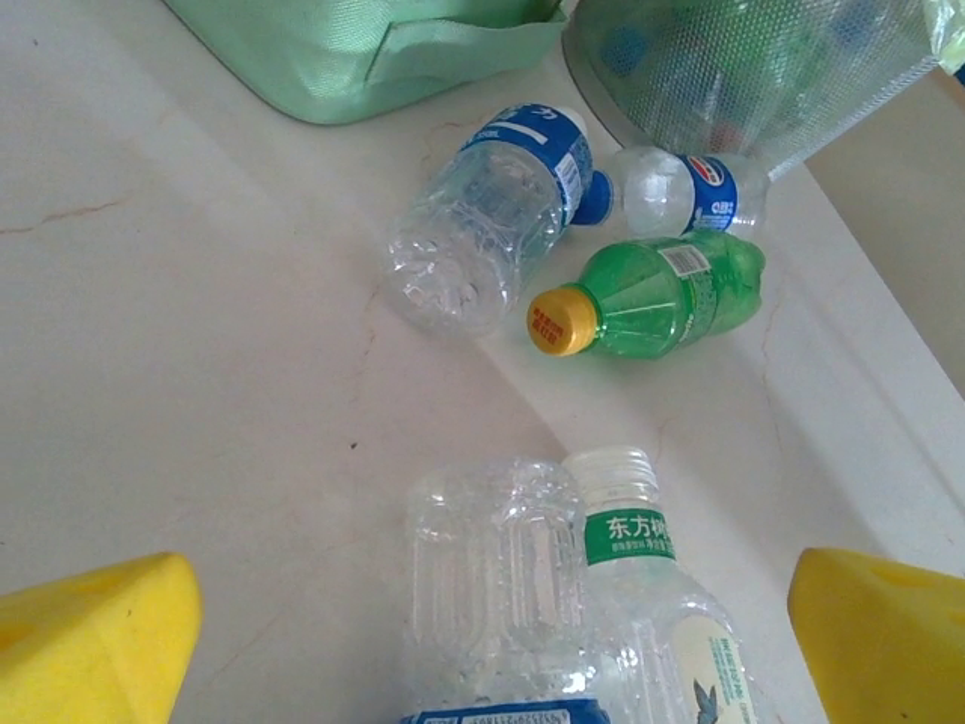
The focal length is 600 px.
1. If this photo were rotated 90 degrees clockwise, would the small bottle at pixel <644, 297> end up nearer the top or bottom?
bottom
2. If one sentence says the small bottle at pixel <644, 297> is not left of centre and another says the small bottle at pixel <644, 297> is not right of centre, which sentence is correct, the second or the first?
the first
